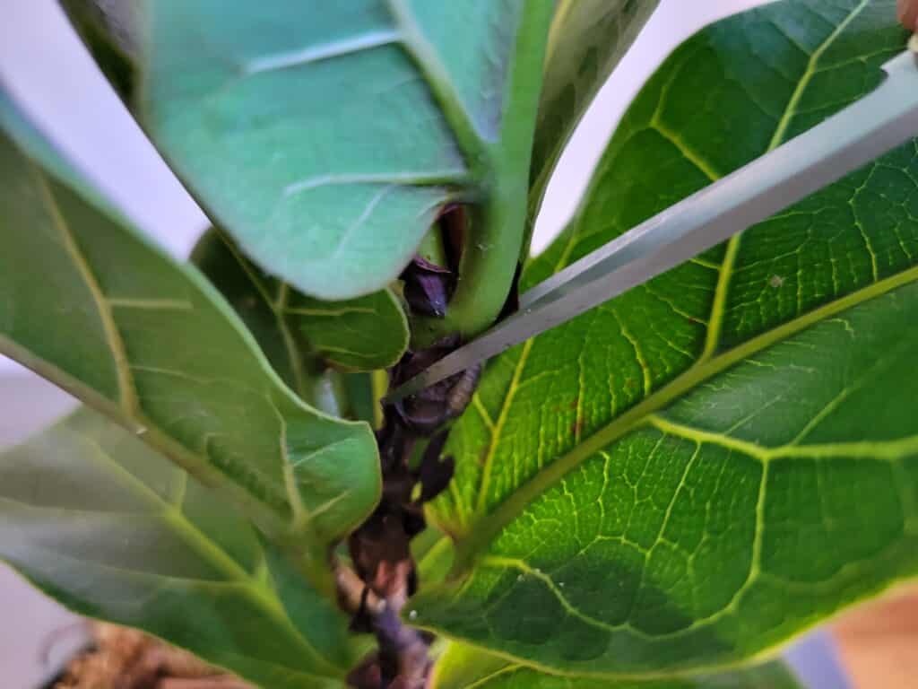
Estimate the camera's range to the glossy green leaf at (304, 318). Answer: Roughly 25 centimeters
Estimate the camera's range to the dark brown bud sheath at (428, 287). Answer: Roughly 23 centimeters
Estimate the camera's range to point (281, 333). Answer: Roughly 26 centimeters
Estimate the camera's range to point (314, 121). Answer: Roughly 17 centimeters
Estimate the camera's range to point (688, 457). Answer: Roughly 26 centimeters
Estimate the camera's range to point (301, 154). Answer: Roughly 17 centimeters
